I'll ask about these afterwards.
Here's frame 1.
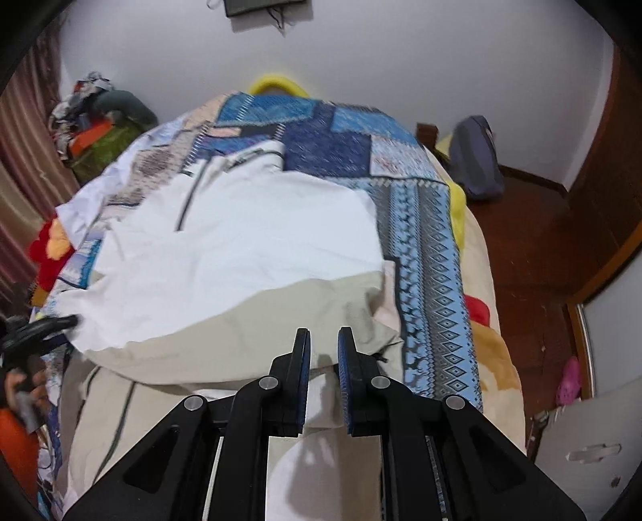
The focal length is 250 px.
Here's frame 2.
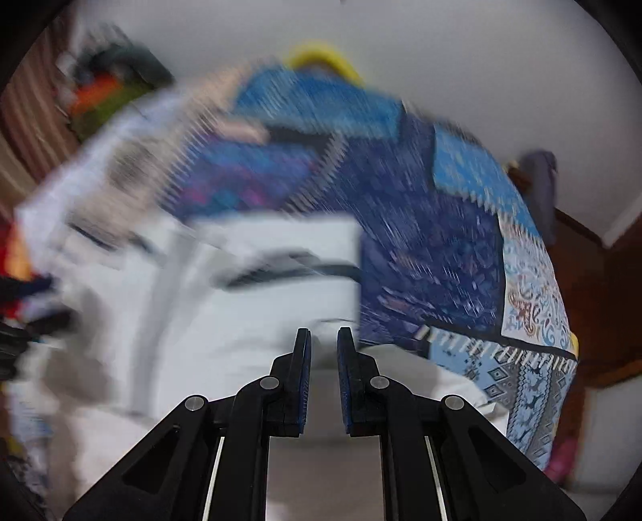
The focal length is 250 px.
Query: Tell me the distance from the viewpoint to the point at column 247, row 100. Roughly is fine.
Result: 28 centimetres
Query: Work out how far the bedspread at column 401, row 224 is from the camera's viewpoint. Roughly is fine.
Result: 21 centimetres
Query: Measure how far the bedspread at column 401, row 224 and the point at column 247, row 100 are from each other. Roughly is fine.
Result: 29 centimetres
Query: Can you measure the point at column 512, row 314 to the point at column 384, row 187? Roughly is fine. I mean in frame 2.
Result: 17 centimetres
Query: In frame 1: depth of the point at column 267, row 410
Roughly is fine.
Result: 7 centimetres
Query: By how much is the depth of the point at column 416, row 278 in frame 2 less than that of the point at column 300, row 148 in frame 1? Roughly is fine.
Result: 21 centimetres
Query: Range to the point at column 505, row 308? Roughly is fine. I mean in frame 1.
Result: 77 centimetres
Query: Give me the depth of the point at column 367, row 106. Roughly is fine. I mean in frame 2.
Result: 29 centimetres
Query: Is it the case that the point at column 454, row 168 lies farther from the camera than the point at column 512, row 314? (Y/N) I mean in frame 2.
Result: Y
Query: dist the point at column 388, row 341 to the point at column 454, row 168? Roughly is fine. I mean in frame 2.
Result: 22 centimetres
